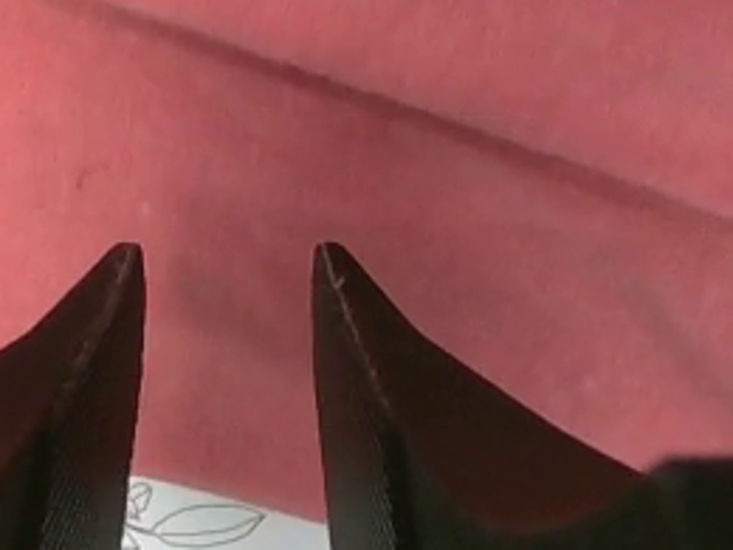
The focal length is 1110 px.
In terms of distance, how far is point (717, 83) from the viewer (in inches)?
5.69

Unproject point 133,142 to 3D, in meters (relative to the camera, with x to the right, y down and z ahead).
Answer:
(-0.036, -0.020, 0.168)

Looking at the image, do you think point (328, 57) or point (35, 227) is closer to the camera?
point (328, 57)

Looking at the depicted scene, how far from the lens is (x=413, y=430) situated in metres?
0.088

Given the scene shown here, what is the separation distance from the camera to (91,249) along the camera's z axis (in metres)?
0.174

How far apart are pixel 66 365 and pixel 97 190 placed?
7.6 cm

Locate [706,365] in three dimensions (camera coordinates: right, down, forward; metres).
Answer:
(0.048, 0.012, 0.169)

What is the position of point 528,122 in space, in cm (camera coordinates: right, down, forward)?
(2.1, -2.0, 14.9)

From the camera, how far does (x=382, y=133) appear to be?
0.537ft

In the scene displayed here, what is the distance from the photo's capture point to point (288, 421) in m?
0.182

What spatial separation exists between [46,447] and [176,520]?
0.121 meters

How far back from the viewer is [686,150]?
14.8 cm

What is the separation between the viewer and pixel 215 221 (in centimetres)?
17.1

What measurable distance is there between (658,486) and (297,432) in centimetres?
14.8

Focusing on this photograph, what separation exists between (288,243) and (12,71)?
0.051 meters

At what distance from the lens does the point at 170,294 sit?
0.177 meters

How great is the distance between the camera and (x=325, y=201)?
16.8 centimetres

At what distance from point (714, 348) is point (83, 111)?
10.0 cm

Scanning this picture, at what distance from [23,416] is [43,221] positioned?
0.299 feet
